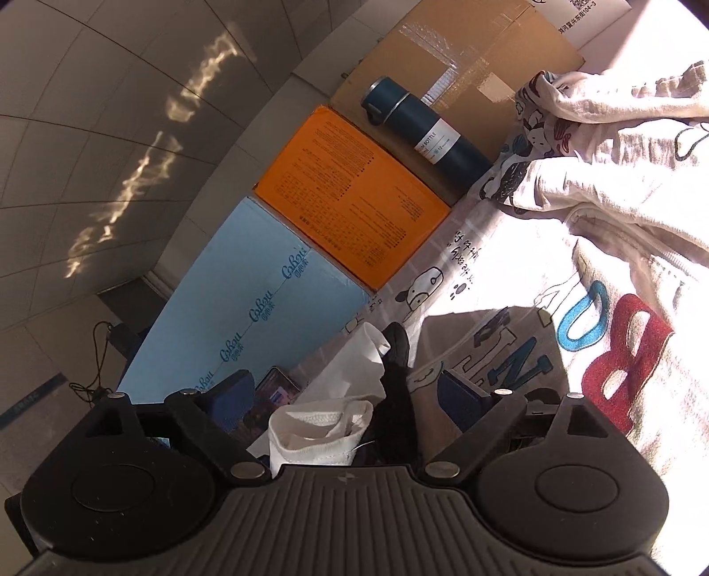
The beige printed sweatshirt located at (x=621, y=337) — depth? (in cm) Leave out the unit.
9.4
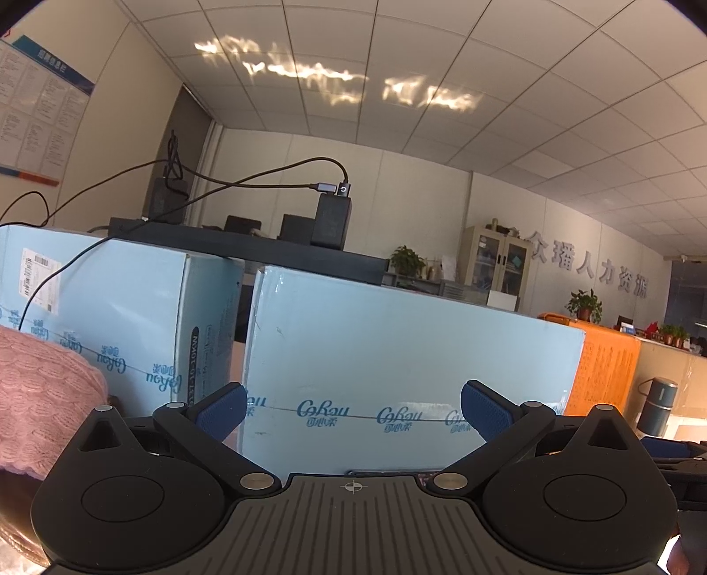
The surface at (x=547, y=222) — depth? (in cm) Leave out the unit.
396.3
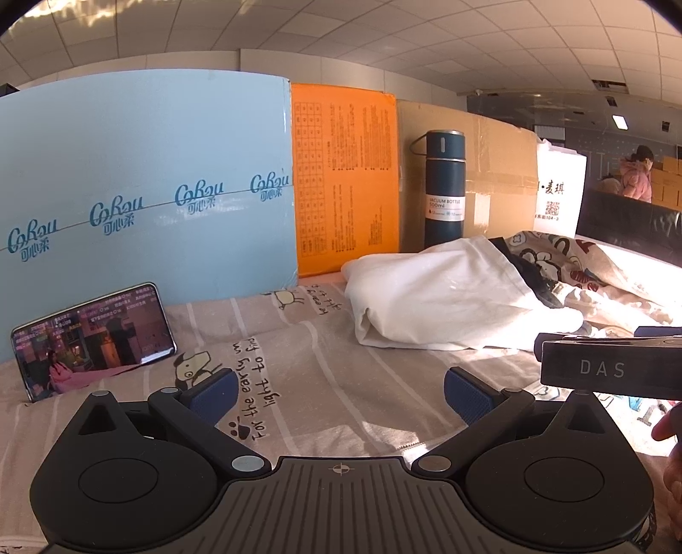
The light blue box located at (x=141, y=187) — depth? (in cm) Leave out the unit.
23.8
